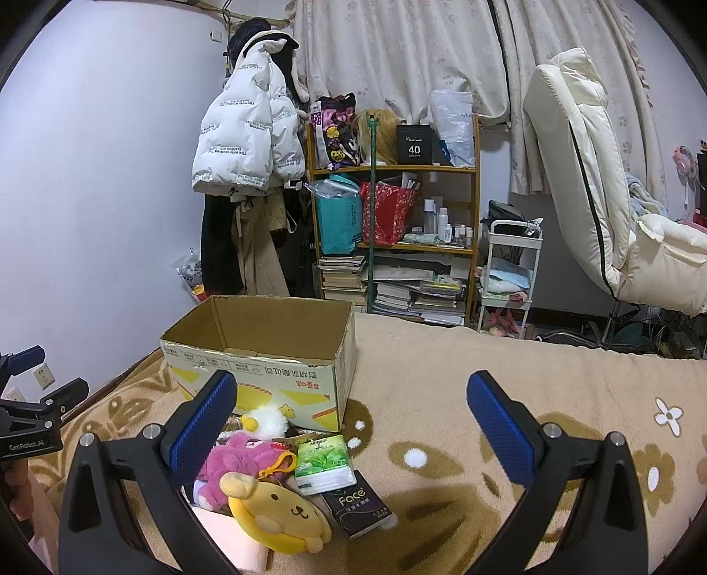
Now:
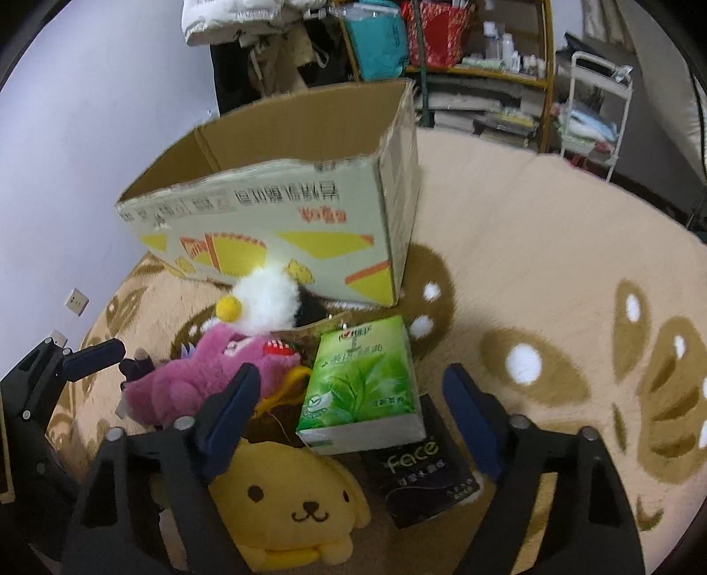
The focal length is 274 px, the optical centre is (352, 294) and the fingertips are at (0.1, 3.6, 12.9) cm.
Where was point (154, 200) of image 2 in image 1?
[206, 354]
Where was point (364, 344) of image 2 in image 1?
[324, 445]
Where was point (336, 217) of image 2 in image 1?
[313, 386]
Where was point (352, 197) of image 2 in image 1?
[322, 379]
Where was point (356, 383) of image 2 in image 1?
[322, 458]
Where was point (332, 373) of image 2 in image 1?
[309, 456]
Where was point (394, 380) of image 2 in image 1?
[340, 456]
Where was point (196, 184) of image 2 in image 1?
[243, 357]
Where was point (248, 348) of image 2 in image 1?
[262, 445]
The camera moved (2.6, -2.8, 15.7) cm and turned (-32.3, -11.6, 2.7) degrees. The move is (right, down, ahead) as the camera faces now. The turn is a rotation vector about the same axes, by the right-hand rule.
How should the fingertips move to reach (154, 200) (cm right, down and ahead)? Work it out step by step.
Match in image 1: (206, 354)
Lens distortion: too large to triangulate
Depth by eye ≈ 14.0 cm
Right of the camera ≈ -13.2 cm
Down from the camera ≈ -6.3 cm
Offset = (right, down, depth) − fingertips = (-13.2, -6.3, 14.0) − (0.1, 3.6, 12.9) = (-13.3, -9.9, 1.1) cm
If I closed now, would that point be between the fingertips? no
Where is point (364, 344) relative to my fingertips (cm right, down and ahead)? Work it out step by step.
Match in image 1: (324, 445)
Lens distortion: too large to triangulate
Depth by eye ≈ 14.2 cm
Right of the camera = (x − centre x) × depth / focal length = (364 − 352) × 14.2 / 274 = 0.6 cm
Down from the camera = (y − centre y) × depth / focal length = (344 − 294) × 14.2 / 274 = 2.6 cm
Offset = (right, down, depth) − fingertips = (0.6, 2.6, 14.2) − (0.1, 3.6, 12.9) = (0.5, -1.0, 1.3) cm
If I closed now, would that point be between the fingertips? maybe
